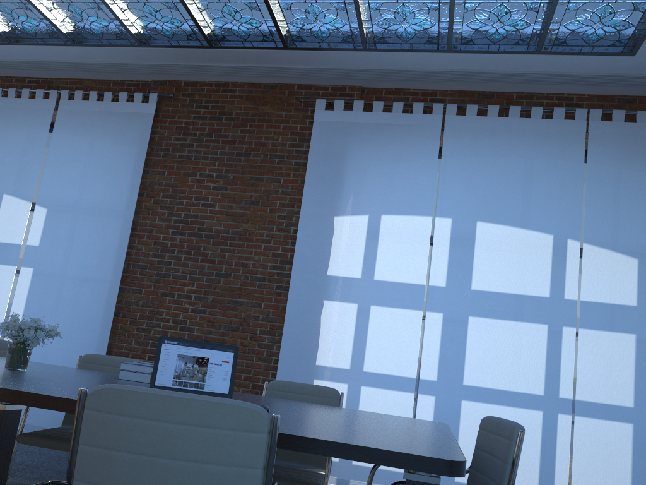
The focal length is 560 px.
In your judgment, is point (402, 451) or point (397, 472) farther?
point (397, 472)

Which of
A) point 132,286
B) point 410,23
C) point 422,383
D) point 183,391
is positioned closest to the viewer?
point 183,391

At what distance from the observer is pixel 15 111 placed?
6.55 m

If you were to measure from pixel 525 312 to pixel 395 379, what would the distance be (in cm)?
132

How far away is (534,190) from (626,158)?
34.0 inches

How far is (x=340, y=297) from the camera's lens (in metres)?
5.39

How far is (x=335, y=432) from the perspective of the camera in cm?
211

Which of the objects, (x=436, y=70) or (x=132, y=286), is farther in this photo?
(x=132, y=286)

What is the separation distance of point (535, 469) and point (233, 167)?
4103mm

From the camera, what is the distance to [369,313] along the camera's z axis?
531 cm

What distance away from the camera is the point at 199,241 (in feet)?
19.2

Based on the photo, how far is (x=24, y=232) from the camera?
619 cm

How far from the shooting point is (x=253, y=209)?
230 inches

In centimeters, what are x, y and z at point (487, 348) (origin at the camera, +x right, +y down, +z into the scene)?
(149, 75, 505)

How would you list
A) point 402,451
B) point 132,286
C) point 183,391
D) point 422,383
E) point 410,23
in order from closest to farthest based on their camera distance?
point 402,451 → point 183,391 → point 410,23 → point 422,383 → point 132,286

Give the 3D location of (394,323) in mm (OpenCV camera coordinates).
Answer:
(672, 552, 5248)

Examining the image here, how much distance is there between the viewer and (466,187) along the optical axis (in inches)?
212

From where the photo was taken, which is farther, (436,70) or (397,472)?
(436,70)

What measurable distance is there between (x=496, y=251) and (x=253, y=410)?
13.7ft

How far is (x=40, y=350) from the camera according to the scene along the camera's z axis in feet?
19.2

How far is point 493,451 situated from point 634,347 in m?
3.01

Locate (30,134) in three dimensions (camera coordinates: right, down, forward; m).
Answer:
(-3.37, -1.50, 6.44)

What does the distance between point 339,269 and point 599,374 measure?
8.17 ft
